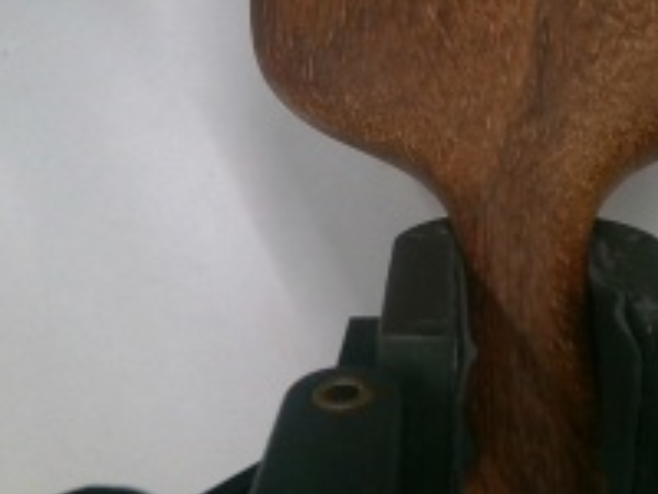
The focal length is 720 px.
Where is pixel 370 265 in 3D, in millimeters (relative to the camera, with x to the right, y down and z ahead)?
(9, 4, 143)

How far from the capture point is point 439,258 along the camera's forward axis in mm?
81

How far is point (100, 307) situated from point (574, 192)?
0.106m

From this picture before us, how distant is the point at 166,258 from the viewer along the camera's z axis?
15.3 cm

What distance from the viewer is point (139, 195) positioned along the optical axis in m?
0.157

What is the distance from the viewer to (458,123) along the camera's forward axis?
0.272 feet

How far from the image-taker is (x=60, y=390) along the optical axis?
15.3cm

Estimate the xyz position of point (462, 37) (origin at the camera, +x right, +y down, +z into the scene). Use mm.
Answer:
(16, -25, 83)

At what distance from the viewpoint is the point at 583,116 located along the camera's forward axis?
0.260ft

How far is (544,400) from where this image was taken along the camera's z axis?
0.245 feet

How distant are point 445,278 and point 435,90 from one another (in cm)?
2.3

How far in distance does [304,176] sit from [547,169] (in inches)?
3.03

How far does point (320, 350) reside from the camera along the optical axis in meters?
0.142

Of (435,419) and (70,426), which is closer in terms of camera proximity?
(435,419)

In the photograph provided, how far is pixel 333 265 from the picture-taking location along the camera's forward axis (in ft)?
0.476

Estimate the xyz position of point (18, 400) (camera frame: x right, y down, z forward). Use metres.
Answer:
(-0.060, 0.030, 0.154)

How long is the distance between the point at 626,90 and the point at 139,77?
4.46 inches

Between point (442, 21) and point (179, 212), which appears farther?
point (179, 212)

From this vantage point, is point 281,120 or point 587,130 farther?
point 281,120

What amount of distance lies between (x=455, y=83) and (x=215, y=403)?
0.286 feet

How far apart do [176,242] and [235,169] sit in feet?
0.062
